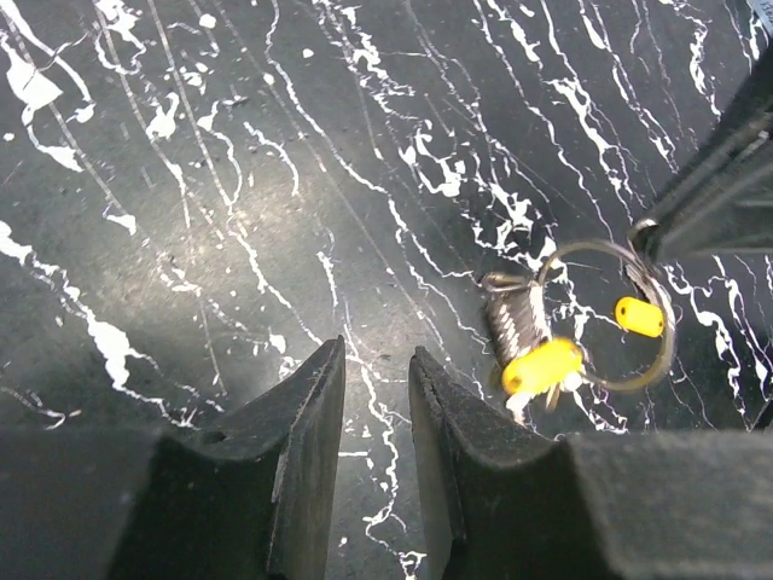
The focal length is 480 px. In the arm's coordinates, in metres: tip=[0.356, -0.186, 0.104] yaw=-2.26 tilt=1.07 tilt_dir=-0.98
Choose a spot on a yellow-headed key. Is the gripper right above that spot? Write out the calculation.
Yellow-headed key: pixel (533, 373)
Going straight down, the gripper lands at: (292, 352)
Error right in the picture ≈ 0.135 m
Error up in the picture ≈ -0.012 m
Picture right, in the arm's axes = (cos(yaw), sin(yaw)) = (cos(-2.26), sin(-2.26)) = (-0.636, -0.772)
Picture up, in the arm's axes = (-sin(yaw), cos(yaw)) = (0.772, -0.636)
Move = error right * picture right + error up * picture up = 0.135 * (-0.636, -0.772) + (-0.012) * (0.772, -0.636) = (-0.095, -0.097) m
Target = tip + move = (0.356, -0.186) + (-0.095, -0.097) = (0.261, -0.283) m
Distance to move = sqrt((-0.095)^2 + (-0.097)^2) = 0.136 m
Lined up (within 0.02 m)? 0.136 >= 0.02, so no
